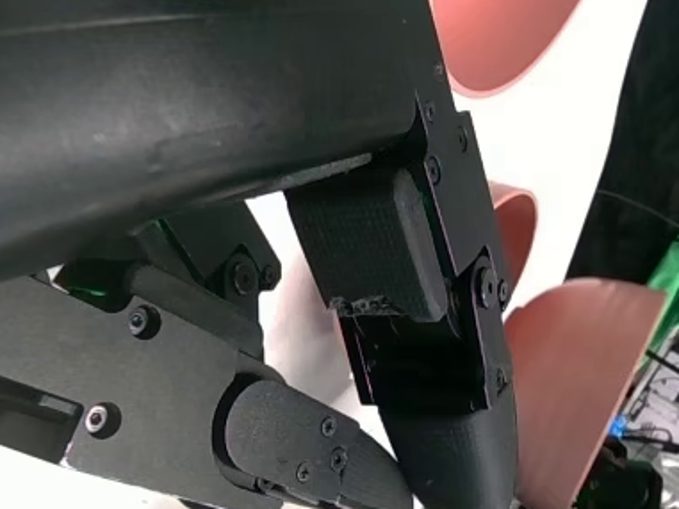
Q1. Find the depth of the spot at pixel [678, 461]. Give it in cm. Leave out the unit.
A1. 269.1

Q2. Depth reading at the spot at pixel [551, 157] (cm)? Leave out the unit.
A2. 52.9

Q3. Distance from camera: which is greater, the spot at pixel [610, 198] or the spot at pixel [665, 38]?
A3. spot at pixel [610, 198]

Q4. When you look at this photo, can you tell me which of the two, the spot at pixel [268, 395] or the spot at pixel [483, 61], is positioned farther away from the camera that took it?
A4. spot at pixel [483, 61]

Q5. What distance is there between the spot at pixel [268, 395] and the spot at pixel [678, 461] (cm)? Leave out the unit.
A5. 304.2

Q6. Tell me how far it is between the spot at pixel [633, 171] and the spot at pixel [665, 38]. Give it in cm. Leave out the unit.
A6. 18.7

